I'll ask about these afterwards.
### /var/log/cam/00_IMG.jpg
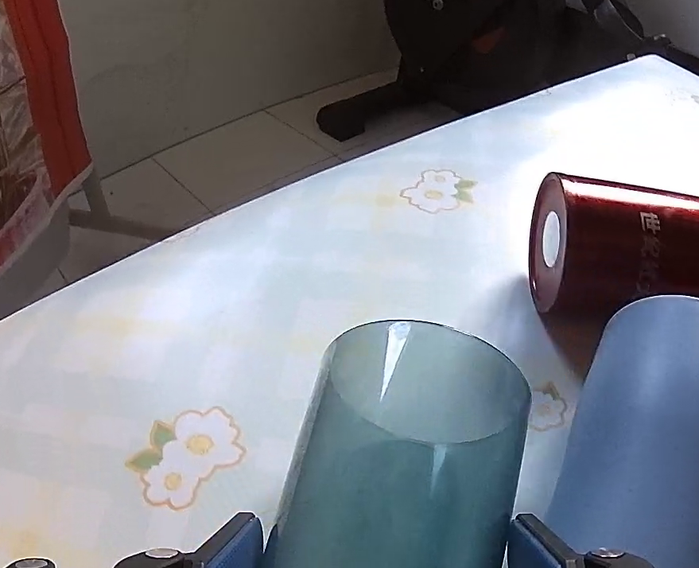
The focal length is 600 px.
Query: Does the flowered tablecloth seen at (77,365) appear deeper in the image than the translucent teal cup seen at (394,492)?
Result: Yes
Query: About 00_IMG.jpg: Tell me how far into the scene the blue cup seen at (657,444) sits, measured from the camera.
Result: Maybe 0.143 m.
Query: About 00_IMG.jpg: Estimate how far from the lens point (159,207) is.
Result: Somewhere near 1.157 m.
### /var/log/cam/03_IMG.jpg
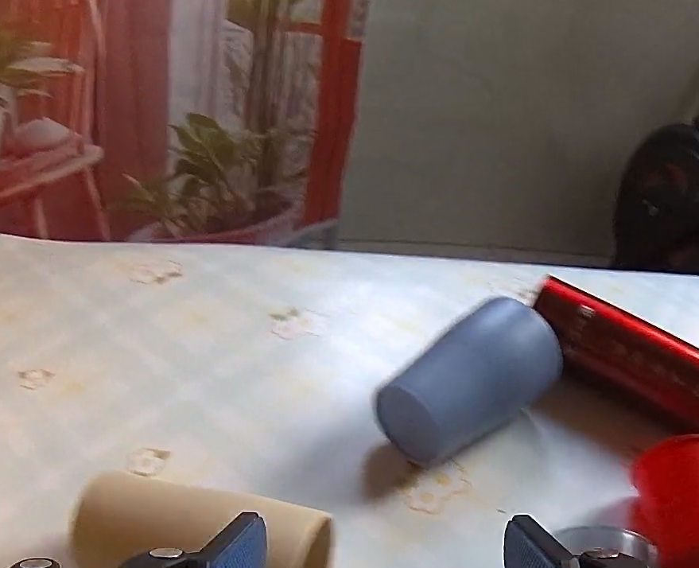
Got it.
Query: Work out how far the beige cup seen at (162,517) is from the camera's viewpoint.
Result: Roughly 0.212 m from the viewpoint.
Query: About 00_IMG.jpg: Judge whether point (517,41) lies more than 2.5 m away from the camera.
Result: No
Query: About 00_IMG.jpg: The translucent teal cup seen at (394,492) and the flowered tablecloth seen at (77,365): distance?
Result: My estimate is 0.176 m.
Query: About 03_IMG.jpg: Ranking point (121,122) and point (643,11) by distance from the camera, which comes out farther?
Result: I think point (643,11).
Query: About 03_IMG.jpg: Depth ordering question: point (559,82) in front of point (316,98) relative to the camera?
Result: No
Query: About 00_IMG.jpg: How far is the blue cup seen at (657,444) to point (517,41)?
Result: Close to 1.115 m.
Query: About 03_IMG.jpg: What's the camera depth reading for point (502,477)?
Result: I'd estimate 0.329 m.
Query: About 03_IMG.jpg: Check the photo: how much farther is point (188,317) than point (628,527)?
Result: Roughly 0.121 m.
